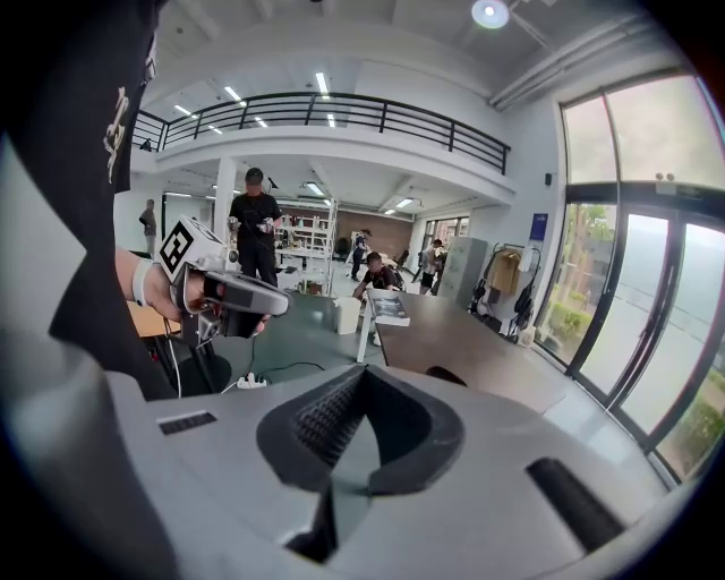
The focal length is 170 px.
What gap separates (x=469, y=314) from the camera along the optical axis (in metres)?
1.207

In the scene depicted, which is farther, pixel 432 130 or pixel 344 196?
pixel 344 196

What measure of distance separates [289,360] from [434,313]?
136.6cm

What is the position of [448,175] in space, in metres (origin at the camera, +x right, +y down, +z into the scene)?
(1.388, -1.838, 2.433)

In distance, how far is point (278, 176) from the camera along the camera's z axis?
13.820ft

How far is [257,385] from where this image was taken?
1.078m

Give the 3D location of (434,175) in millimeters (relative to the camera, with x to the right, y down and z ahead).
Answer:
(1135, -1799, 2431)

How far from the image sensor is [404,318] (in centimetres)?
88.5

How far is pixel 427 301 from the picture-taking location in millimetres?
1346

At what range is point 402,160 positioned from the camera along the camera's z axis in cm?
235.1

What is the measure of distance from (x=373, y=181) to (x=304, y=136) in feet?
7.956

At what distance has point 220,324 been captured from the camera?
0.194 meters

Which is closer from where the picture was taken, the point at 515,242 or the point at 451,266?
the point at 515,242

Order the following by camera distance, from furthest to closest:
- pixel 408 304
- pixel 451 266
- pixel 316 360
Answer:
1. pixel 451 266
2. pixel 316 360
3. pixel 408 304

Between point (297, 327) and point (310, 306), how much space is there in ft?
2.242

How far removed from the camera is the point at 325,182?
4.190 meters

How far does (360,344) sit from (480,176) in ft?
11.021

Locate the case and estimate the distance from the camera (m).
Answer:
(445, 375), 0.534 m
